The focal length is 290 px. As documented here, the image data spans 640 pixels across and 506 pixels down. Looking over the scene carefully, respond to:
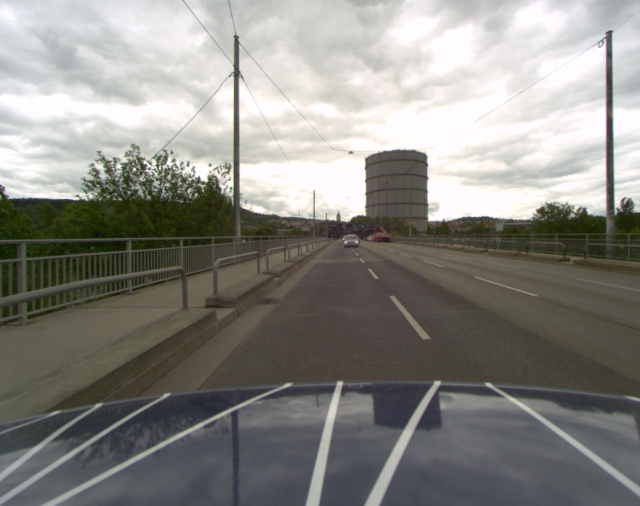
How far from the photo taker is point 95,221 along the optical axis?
13.8 m

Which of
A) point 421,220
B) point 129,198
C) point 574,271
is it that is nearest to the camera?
point 574,271

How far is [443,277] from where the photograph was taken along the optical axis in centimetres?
980

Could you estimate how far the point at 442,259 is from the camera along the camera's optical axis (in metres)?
16.6

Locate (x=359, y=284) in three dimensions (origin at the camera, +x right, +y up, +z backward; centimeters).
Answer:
(128, -99, -899)

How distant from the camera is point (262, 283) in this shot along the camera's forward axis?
27.1ft

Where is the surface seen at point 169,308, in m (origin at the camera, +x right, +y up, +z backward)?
(-3.11, -1.14, -6.38)

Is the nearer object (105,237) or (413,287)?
(413,287)

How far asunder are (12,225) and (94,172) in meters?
10.2

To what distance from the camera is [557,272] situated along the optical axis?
1072 cm

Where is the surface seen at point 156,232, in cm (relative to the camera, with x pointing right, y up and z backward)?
(-695, 92, -1291)

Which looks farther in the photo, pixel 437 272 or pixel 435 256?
pixel 435 256

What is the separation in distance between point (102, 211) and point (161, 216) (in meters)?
4.07

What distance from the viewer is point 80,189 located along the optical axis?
586 inches

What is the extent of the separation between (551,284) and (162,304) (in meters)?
10.6

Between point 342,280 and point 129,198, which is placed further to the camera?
point 129,198

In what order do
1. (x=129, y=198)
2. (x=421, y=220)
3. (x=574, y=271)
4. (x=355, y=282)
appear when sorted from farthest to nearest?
(x=421, y=220), (x=129, y=198), (x=574, y=271), (x=355, y=282)

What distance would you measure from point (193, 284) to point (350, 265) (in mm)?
7607

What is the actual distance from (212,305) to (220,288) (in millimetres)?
3026

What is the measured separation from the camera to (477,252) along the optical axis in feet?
71.3

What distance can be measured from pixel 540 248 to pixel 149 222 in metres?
24.0

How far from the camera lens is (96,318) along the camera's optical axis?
575 centimetres

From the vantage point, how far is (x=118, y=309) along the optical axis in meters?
6.41
